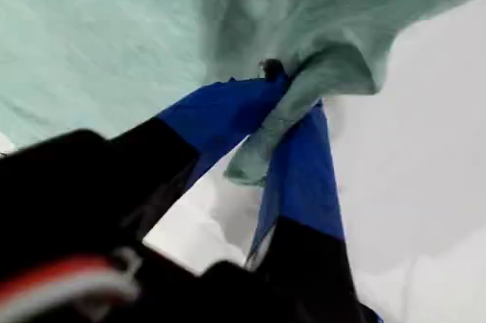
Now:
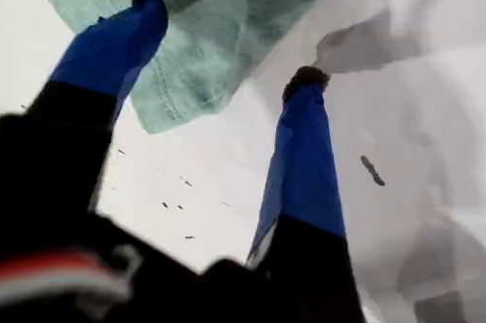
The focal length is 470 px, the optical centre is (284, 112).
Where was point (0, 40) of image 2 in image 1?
out of view
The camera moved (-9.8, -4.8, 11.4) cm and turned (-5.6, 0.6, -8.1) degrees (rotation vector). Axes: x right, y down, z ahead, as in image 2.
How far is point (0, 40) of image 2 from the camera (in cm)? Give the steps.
Match in image 1: out of view, so can't triangulate
Estimated depth ≈ 20.0 cm
